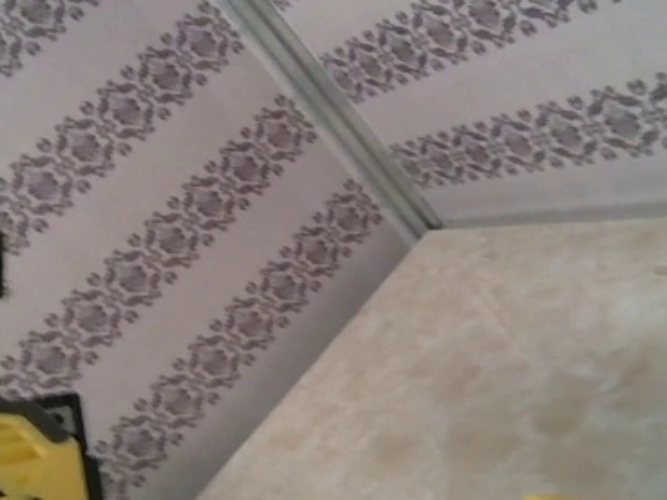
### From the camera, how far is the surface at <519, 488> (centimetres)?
46.4

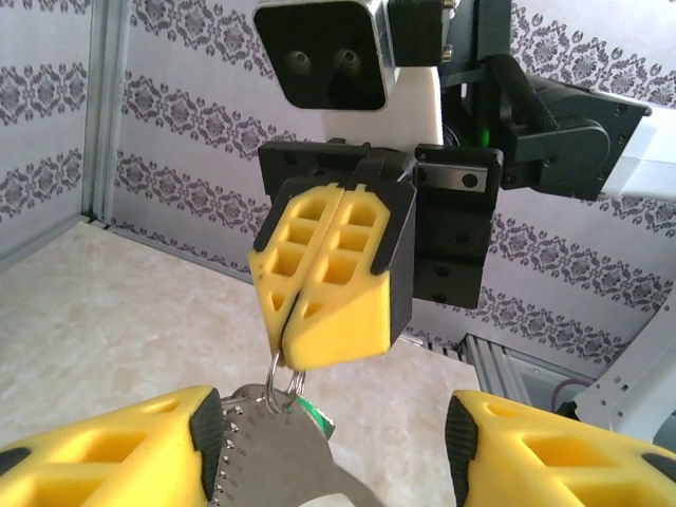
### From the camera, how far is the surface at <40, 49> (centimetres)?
52.1

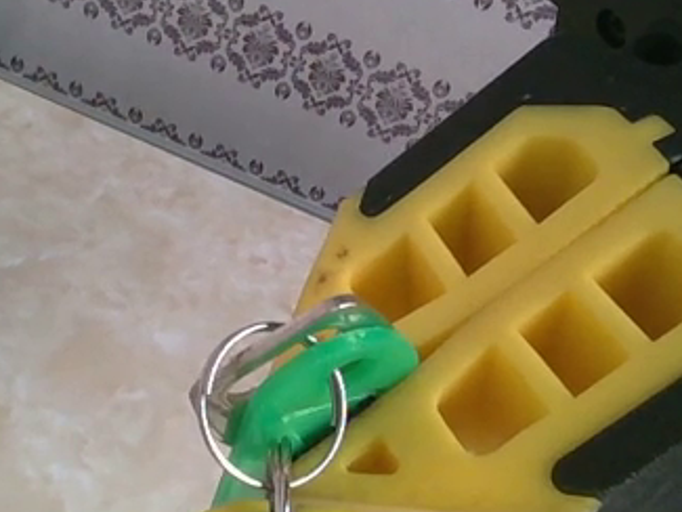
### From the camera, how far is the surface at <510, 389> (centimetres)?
10.0

